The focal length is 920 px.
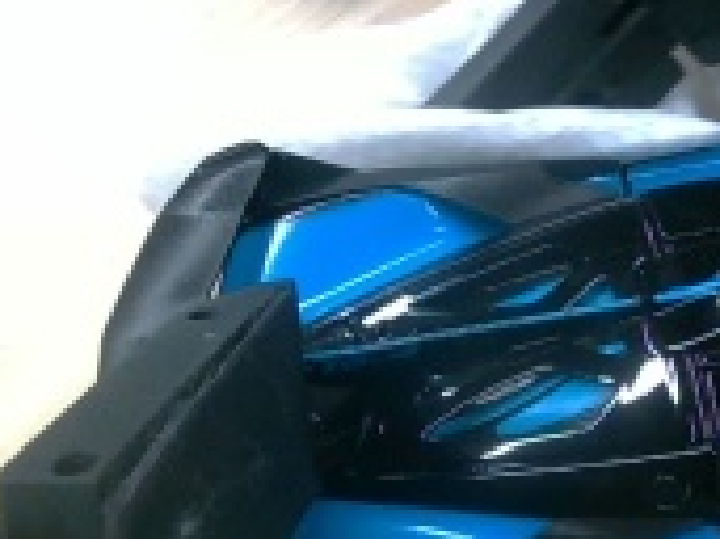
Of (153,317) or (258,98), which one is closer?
(153,317)

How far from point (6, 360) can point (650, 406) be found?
0.348 feet

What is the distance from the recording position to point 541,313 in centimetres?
9.5

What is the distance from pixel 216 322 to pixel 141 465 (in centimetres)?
2.0

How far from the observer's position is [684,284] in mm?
93

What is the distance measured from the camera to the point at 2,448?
0.481 ft

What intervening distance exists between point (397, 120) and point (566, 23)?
0.028m

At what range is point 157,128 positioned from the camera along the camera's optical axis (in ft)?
0.594

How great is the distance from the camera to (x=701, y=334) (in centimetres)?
9.0

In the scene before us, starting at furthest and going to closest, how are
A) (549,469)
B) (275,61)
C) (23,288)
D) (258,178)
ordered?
(275,61), (23,288), (258,178), (549,469)

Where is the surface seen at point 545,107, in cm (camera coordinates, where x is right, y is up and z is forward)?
(2.6, 2.2, 12.4)

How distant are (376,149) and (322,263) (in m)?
0.017

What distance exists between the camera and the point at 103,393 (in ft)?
0.246

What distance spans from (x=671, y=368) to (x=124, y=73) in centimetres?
13.6

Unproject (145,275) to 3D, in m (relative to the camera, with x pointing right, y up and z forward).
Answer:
(-0.023, -0.001, 0.111)

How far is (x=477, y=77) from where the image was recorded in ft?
0.419

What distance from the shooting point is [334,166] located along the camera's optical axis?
116mm

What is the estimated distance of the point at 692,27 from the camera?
0.114 meters

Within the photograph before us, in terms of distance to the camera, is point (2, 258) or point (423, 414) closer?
point (423, 414)

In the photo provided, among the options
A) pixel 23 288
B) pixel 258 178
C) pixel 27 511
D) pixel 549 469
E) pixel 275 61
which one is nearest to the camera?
pixel 27 511

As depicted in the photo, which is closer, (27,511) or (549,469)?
(27,511)

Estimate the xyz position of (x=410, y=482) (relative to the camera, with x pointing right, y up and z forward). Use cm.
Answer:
(0.5, -2.1, 9.2)

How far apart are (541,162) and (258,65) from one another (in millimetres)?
82
